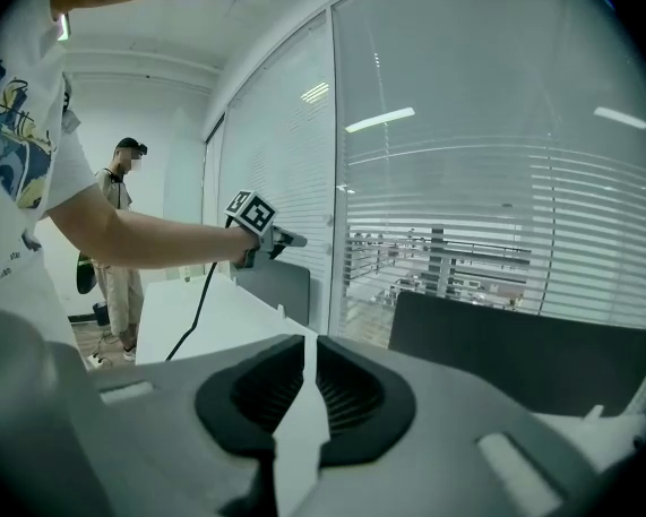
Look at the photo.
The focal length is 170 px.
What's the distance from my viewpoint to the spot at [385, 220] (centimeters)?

43.9 centimeters

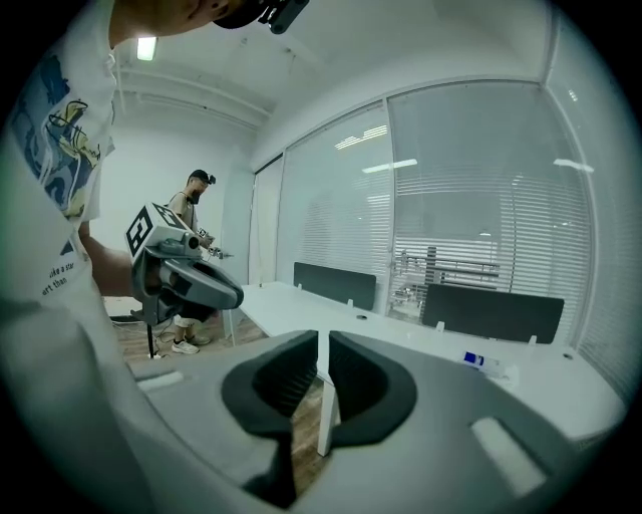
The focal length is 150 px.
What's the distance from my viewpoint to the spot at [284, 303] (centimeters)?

104.3 centimeters

